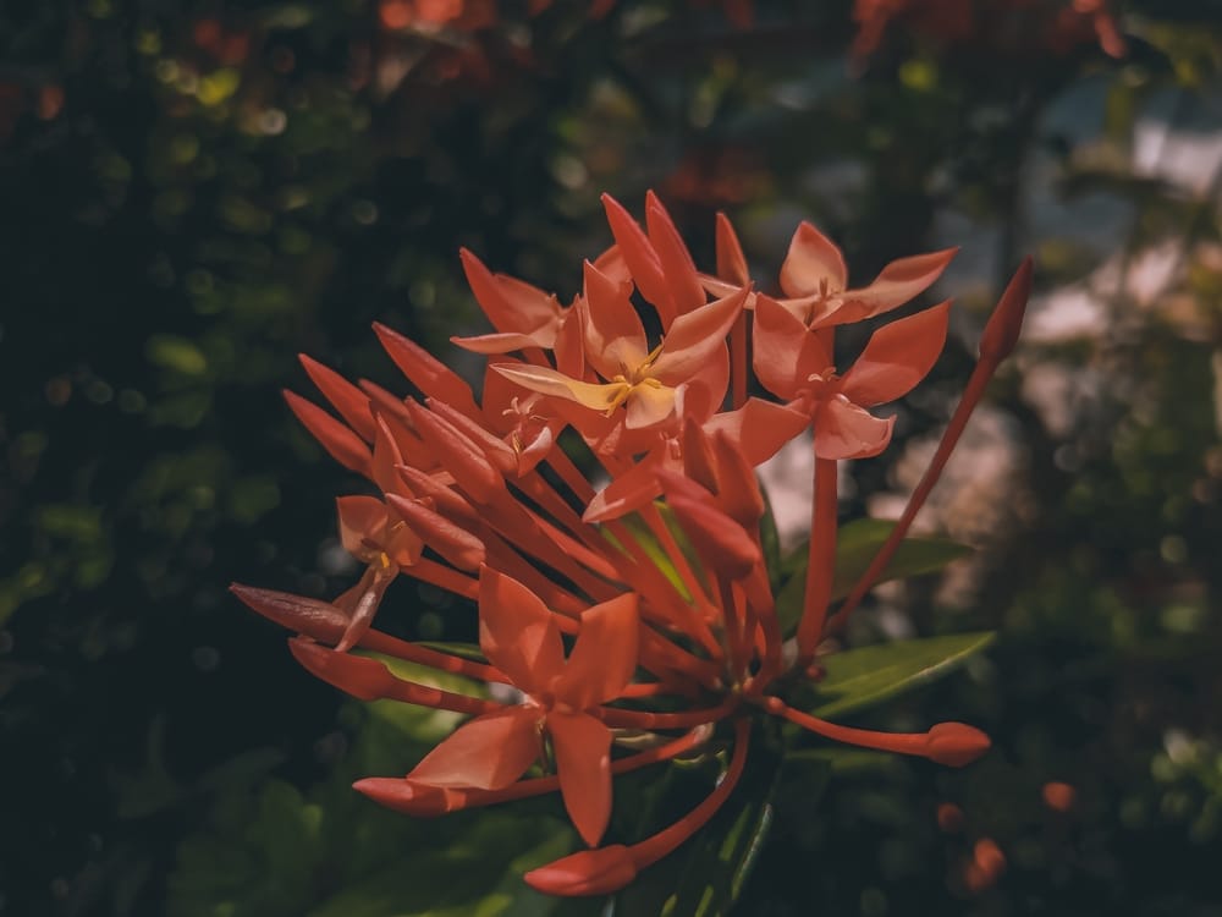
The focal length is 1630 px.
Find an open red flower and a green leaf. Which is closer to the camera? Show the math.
Open red flower: at (544, 702), depth ≈ 16.2 cm
Green leaf: at (889, 670), depth ≈ 19.4 cm
Compare the depths: 16.2 < 19.4
Closer: open red flower
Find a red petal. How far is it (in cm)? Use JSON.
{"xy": [890, 287], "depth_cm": 18.3}
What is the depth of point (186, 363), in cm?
25.0
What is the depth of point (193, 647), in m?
0.261
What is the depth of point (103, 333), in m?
0.260
